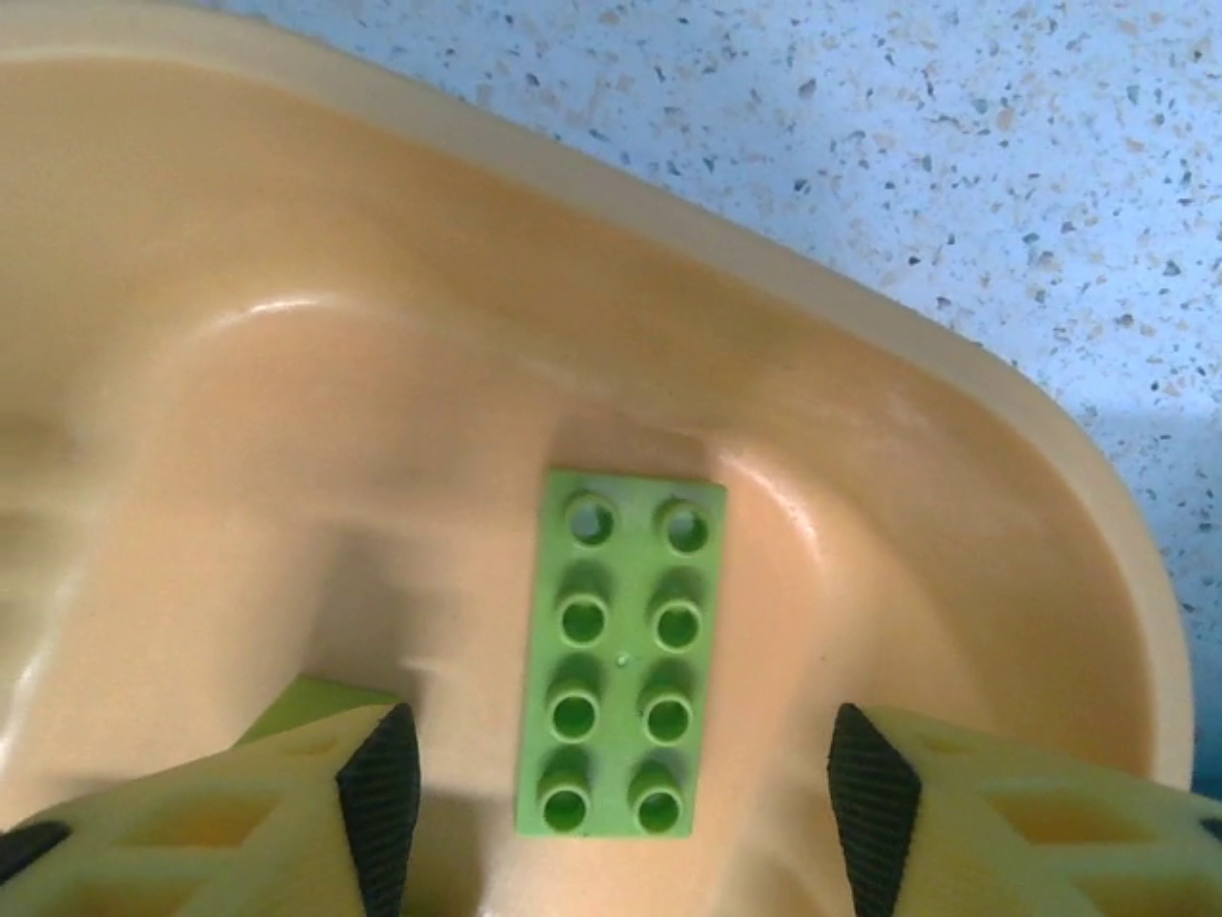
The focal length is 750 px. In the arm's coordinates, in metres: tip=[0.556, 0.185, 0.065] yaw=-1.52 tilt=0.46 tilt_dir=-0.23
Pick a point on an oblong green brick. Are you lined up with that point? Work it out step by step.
Oblong green brick: at (621, 660)
Spot straight below the gripper: (593, 659)
Gap right in the picture ≈ 0.006 m
Gap up in the picture ≈ -0.001 m
Picture right, in the arm's axes = (cos(yaw), sin(yaw)) = (cos(-1.52), sin(-1.52)) = (0.051, -0.999)
Picture up, in the arm's axes = (-sin(yaw), cos(yaw)) = (0.999, 0.051)
Move = gap right · picture right + gap up · picture up = 0.006 · (0.051, -0.999) + (-0.001) · (0.999, 0.051) = (-0.001, -0.006) m
Goal = tip + move = (0.556, 0.185) + (-0.001, -0.006) = (0.555, 0.179) m
Distance to move = √((-0.001)² + (-0.006)²) = 0.006 m
Lined up (within 0.02 m)? 0.006 < 0.02, so yes
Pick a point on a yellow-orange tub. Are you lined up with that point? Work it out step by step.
Yellow-orange tub: at (287, 230)
Spot straight below the gripper: (593, 659)
Gap right in the picture ≈ -0.046 m
Gap up in the picture ≈ 0.068 m
Picture right, in the arm's axes = (cos(yaw), sin(yaw)) = (cos(-1.52), sin(-1.52)) = (0.051, -0.999)
Picture up, in the arm's axes = (-sin(yaw), cos(yaw)) = (0.999, 0.051)
Move = gap right · picture right + gap up · picture up = -0.046 · (0.051, -0.999) + 0.068 · (0.999, 0.051) = (0.066, 0.049) m
Goal = tip + move = (0.556, 0.185) + (0.066, 0.049) = (0.622, 0.234) m
Distance to move = √(0.066² + 0.049²) = 0.082 m
Lined up (within 0.02 m)? 0.082 ≥ 0.02, so no
